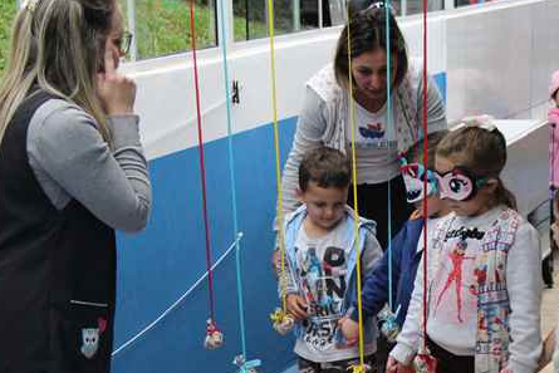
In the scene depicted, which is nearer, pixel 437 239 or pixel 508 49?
pixel 437 239

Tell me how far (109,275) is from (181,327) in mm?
1662

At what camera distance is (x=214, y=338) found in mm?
3706

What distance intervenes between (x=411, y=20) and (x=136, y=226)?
171 inches

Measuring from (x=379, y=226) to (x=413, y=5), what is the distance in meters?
2.90

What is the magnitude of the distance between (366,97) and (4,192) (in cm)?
188

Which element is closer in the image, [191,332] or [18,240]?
[18,240]

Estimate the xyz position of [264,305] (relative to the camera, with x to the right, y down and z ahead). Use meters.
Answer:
(-0.06, 0.51, 5.76)

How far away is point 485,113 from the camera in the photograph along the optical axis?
324 inches

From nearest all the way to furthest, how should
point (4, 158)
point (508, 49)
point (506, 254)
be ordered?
point (4, 158) < point (506, 254) < point (508, 49)

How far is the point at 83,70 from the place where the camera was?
10.9 feet

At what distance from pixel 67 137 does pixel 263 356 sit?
2.72m

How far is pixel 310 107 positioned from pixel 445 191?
1.05 metres

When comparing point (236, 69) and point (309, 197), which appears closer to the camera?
point (309, 197)

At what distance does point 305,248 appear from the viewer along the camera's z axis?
15.1 ft

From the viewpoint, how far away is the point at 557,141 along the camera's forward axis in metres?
7.80

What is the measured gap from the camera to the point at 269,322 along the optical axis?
5.80 m

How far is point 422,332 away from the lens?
4.05 meters

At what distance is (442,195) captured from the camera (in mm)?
4018

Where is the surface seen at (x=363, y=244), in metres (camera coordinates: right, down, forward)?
(0.28, 0.19, 4.57)

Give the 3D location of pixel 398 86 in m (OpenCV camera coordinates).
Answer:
(0.43, -0.36, 4.88)

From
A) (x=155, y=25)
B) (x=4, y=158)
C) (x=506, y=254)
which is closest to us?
(x=4, y=158)

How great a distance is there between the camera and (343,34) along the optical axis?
4761mm
